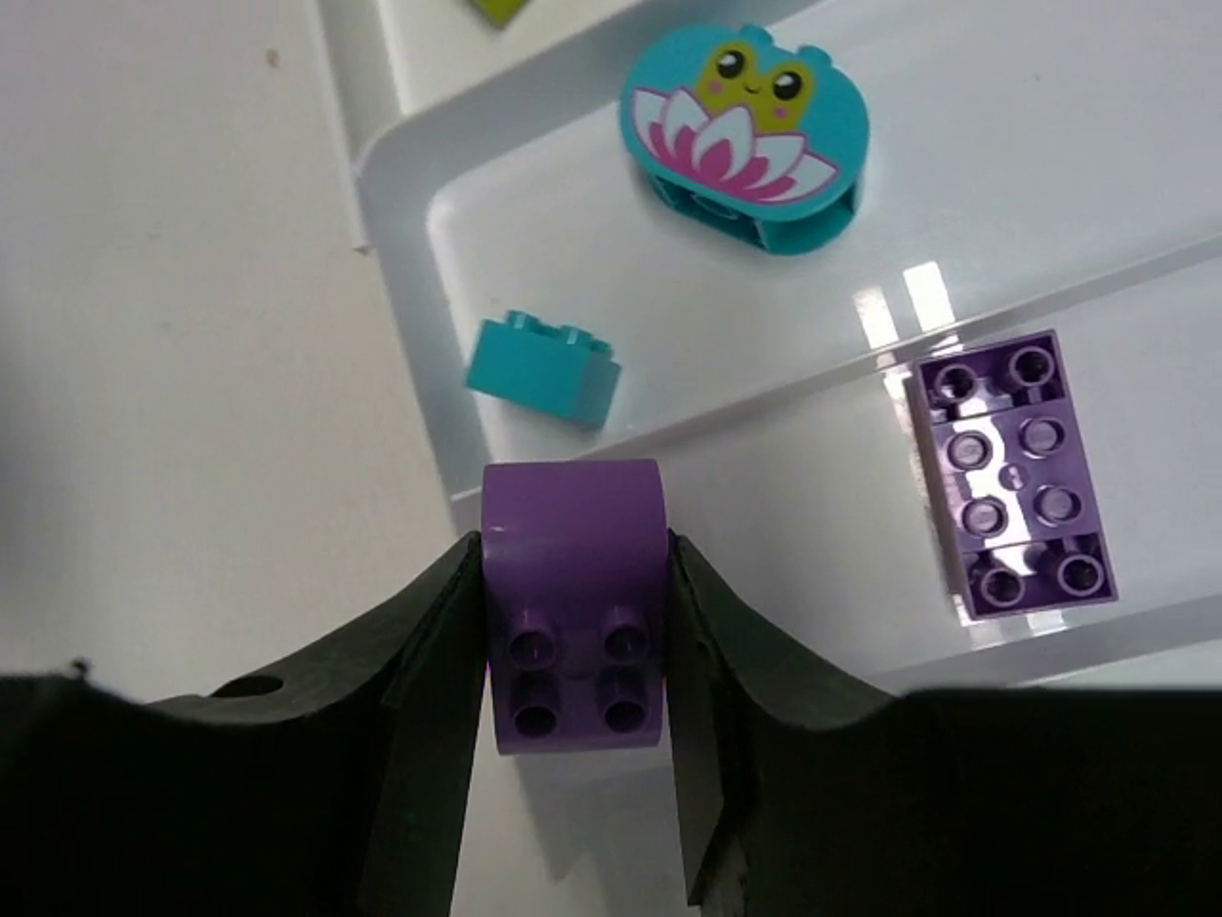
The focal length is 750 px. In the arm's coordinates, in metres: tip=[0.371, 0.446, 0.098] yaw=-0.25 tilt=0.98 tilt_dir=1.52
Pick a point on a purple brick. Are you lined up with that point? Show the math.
Purple brick: at (575, 530)
Going straight down, the gripper lands at: (580, 553)
Offset right in the picture ≈ 0.007 m
Offset up in the picture ≈ 0.006 m
Picture right, in the arm's axes = (cos(yaw), sin(yaw)) = (cos(-0.25), sin(-0.25)) = (0.969, -0.247)
Picture up, in the arm's axes = (-sin(yaw), cos(yaw)) = (0.247, 0.969)
Move = offset right × picture right + offset up × picture up = 0.007 × (0.969, -0.247) + 0.006 × (0.247, 0.969) = (0.008, 0.004) m
Goal = tip + move = (0.371, 0.446) + (0.008, 0.004) = (0.379, 0.450) m
Distance to move = √(0.008² + 0.004²) = 0.009 m
Lined up (within 0.02 m)? 0.009 < 0.02, so yes
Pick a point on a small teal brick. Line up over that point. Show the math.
Small teal brick: at (554, 371)
Going straight down, the gripper lands at: (580, 553)
Offset right in the picture ≈ -0.020 m
Offset up in the picture ≈ 0.045 m
Picture right, in the arm's axes = (cos(yaw), sin(yaw)) = (cos(-0.25), sin(-0.25)) = (0.969, -0.247)
Picture up, in the arm's axes = (-sin(yaw), cos(yaw)) = (0.247, 0.969)
Move = offset right × picture right + offset up × picture up = -0.020 × (0.969, -0.247) + 0.045 × (0.247, 0.969) = (-0.008, 0.049) m
Goal = tip + move = (0.371, 0.446) + (-0.008, 0.049) = (0.363, 0.495) m
Distance to move = √((-0.008)² + 0.049²) = 0.050 m
Lined up before moving (within 0.02 m)? 0.050 ≥ 0.02, so no
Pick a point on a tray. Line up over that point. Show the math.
Tray: at (1045, 180)
Going straight down, the gripper lands at: (580, 553)
Offset right in the picture ≈ 0.102 m
Offset up in the picture ≈ 0.094 m
Picture right, in the arm's axes = (cos(yaw), sin(yaw)) = (cos(-0.25), sin(-0.25)) = (0.969, -0.247)
Picture up, in the arm's axes = (-sin(yaw), cos(yaw)) = (0.247, 0.969)
Move = offset right × picture right + offset up × picture up = 0.102 × (0.969, -0.247) + 0.094 × (0.247, 0.969) = (0.122, 0.066) m
Goal = tip + move = (0.371, 0.446) + (0.122, 0.066) = (0.493, 0.512) m
Distance to move = √(0.122² + 0.066²) = 0.139 m
Lined up before moving (within 0.02 m)? 0.139 ≥ 0.02, so no
